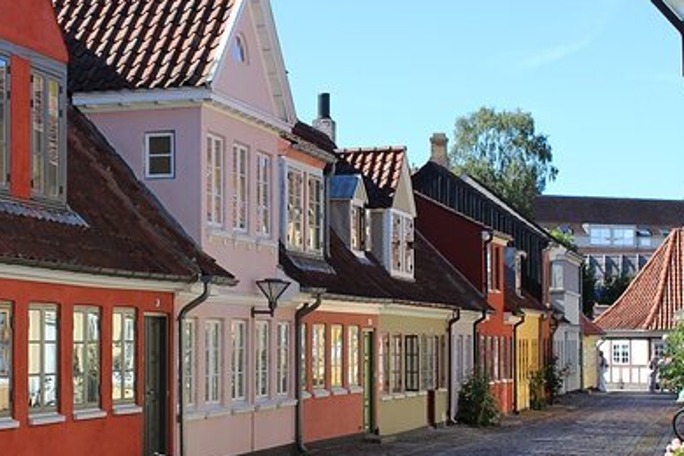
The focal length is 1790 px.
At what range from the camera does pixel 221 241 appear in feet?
84.6

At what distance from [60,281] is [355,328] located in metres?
16.4

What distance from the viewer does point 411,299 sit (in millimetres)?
38236

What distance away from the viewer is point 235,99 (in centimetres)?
2588

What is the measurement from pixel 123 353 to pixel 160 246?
1.59 metres

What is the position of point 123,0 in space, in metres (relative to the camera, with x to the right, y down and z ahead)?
(-3.23, -3.36, 26.38)

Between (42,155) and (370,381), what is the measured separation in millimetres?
17769

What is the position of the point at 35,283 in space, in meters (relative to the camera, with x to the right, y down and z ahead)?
(-3.23, 0.58, 18.73)

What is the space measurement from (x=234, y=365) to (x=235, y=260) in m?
1.65

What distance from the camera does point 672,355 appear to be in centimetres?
2984

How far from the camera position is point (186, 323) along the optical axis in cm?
2446

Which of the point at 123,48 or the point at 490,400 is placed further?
the point at 490,400

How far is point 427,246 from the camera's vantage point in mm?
48037

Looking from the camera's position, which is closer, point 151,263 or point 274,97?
point 151,263

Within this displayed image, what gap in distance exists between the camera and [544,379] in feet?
195

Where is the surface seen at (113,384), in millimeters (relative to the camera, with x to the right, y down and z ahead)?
(-2758, 1892, 21376)

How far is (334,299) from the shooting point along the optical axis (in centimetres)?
3187

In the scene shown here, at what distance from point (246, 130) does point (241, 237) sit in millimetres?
1626

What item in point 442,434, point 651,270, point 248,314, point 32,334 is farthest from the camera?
point 651,270

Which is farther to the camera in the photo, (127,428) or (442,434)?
(442,434)

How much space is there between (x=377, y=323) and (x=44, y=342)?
1832cm

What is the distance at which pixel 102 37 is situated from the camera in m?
25.6

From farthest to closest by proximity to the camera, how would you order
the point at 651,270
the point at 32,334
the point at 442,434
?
the point at 651,270 > the point at 442,434 > the point at 32,334
